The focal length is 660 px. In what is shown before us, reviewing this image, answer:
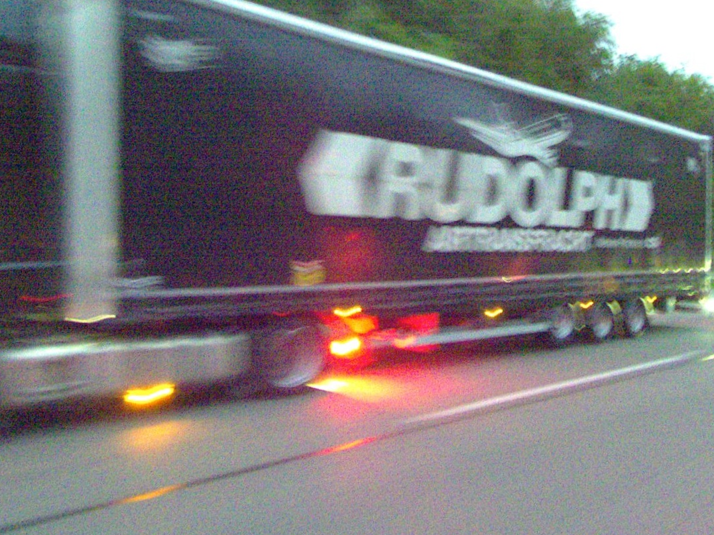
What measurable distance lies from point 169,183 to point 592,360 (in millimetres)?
6750

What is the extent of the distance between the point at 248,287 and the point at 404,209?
2422 millimetres

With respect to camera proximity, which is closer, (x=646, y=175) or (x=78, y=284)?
(x=78, y=284)

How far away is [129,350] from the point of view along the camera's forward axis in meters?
5.81

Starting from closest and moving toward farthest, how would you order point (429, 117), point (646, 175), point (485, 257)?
1. point (429, 117)
2. point (485, 257)
3. point (646, 175)

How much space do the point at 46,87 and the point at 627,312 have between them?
1071 cm

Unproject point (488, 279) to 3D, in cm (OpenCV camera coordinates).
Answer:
(182, 16, 922)

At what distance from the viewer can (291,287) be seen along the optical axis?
22.6 ft

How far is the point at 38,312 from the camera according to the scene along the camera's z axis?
5260 mm

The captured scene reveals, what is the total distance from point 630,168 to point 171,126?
352 inches

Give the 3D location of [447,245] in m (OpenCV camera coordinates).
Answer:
(1.17, -0.27, 8.56)

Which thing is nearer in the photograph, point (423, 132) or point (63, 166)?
point (63, 166)

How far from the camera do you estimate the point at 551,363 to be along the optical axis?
30.8 feet

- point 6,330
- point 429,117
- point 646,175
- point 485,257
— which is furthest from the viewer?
point 646,175

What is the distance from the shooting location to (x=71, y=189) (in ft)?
17.8

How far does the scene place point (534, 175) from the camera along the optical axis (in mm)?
10017

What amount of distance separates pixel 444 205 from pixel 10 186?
520 cm

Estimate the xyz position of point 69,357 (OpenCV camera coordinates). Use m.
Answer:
(-2.53, 0.77, 5.70)

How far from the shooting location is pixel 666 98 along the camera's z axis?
6252cm

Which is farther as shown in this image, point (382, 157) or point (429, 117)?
point (429, 117)

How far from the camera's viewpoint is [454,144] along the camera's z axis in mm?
8659

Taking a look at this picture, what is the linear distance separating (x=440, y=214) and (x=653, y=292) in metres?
6.36

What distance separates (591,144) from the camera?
11137 mm
